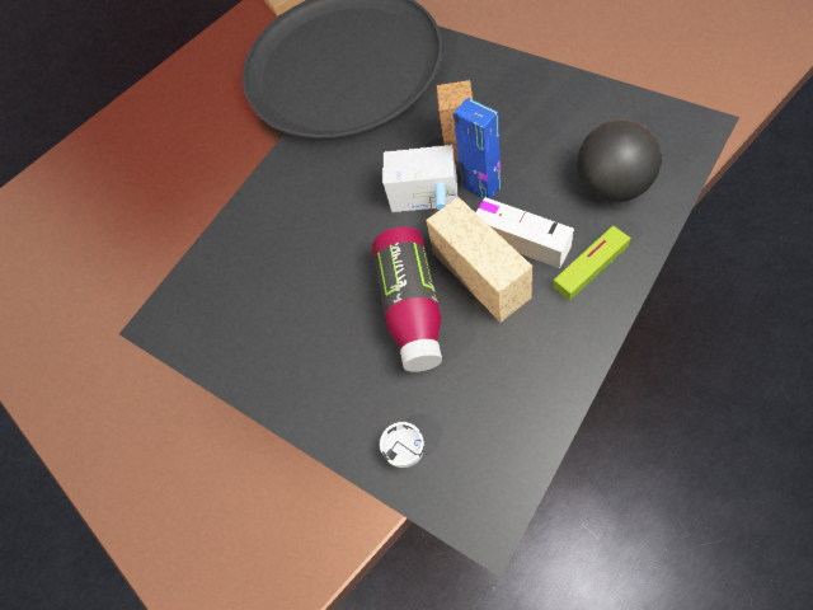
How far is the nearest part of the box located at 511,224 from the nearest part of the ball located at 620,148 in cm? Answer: 4
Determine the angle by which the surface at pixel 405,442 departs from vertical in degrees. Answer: 90
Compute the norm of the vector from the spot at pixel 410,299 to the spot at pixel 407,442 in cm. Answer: 11
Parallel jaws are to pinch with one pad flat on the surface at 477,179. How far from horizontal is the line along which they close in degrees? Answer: 0
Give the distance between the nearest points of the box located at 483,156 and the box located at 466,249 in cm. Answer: 4
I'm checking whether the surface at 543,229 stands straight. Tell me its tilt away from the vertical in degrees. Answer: 90
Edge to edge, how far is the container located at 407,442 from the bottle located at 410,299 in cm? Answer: 4
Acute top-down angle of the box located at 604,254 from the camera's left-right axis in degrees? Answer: 41
